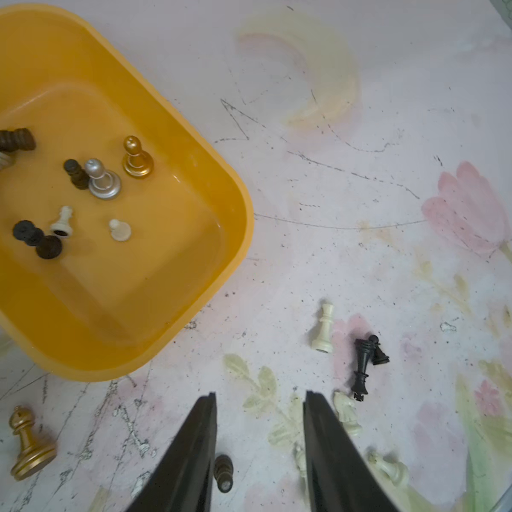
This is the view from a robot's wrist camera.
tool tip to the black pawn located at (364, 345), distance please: Approx. 0.18 m
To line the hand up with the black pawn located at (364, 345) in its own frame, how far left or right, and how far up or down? 0.09 m to the right, then 0.10 m down
